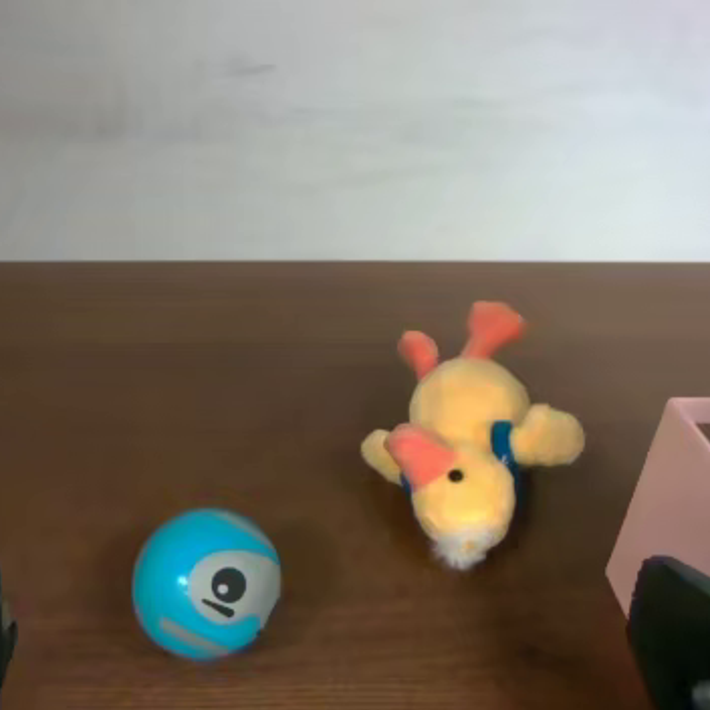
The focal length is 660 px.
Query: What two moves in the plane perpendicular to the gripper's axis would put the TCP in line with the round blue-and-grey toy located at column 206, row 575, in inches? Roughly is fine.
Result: 2 inches to the left, then 4 inches down
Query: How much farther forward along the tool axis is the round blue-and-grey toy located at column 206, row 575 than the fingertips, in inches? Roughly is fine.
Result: Approximately 4 inches
